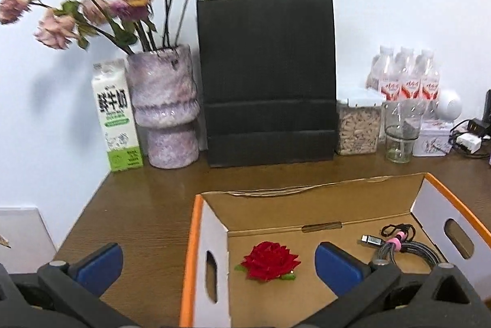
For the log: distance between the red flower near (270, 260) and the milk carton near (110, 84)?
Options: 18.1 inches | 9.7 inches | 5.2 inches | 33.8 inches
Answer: 18.1 inches
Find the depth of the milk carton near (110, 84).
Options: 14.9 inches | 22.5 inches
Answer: 22.5 inches
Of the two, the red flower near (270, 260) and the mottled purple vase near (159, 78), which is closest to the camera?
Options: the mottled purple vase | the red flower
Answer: the red flower
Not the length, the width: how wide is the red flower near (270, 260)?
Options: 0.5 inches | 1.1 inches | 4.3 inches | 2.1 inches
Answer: 2.1 inches
